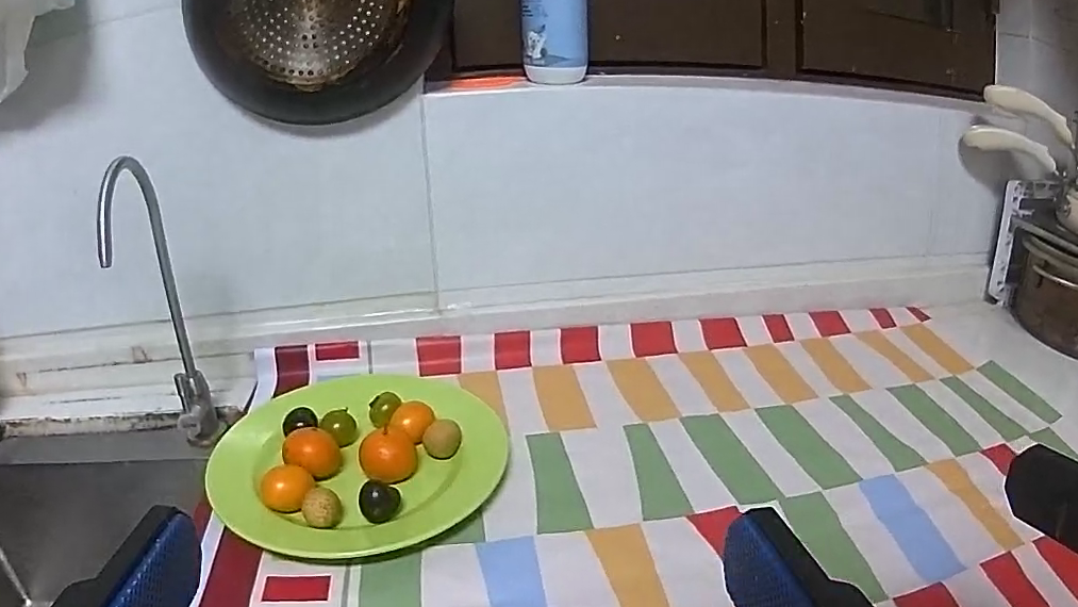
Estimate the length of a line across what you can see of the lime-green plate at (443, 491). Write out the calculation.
Real size ≈ 21.7 cm
Opposite edges: (206, 492), (506, 442)
Apparent size = sqrt((506 - 206)^2 + (492 - 442)^2) = 304 px
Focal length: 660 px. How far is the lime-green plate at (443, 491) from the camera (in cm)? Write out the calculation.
Depth = focal length * real size / apparent size = 660 * 21.7 / 304 = 47.1 cm
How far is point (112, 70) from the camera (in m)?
0.499
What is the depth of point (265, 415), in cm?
51.4
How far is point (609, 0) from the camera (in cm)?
57.9
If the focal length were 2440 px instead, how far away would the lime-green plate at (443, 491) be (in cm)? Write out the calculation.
Depth = focal length * real size / apparent size = 2440 * 21.7 / 304 = 174.2 cm
